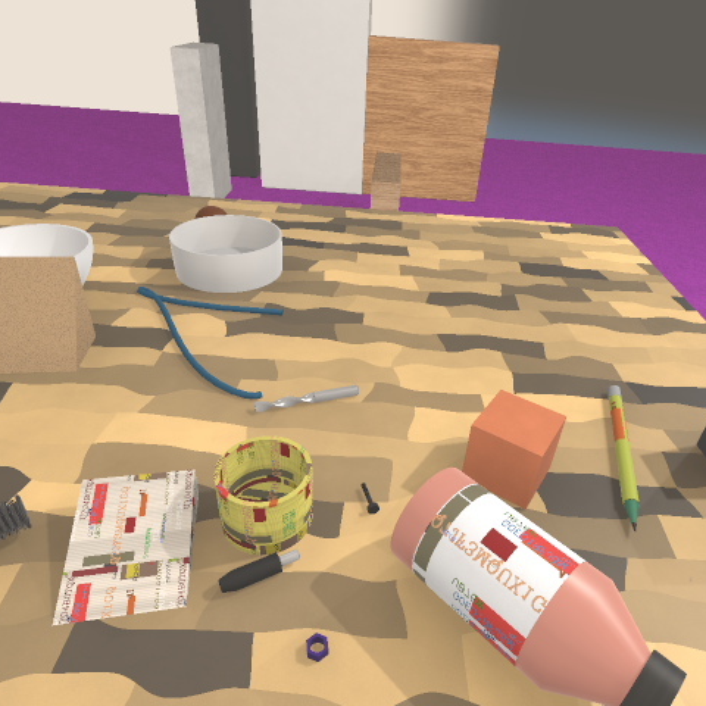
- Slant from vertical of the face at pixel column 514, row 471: 0°
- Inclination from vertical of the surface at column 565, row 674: 13°
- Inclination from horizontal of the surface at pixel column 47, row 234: 78°
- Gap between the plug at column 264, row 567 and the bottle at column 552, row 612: 0.049 meters
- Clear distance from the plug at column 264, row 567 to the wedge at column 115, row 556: 0.015 meters
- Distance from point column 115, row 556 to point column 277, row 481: 0.092 meters
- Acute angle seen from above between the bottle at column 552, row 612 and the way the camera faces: 43°
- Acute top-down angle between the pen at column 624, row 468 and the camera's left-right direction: 72°
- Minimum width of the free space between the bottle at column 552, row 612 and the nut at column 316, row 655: 0.049 meters
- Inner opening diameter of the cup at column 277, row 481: 0.046 meters
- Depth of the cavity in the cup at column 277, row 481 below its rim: 0.035 meters
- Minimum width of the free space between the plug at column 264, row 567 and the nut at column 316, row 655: 0.038 meters
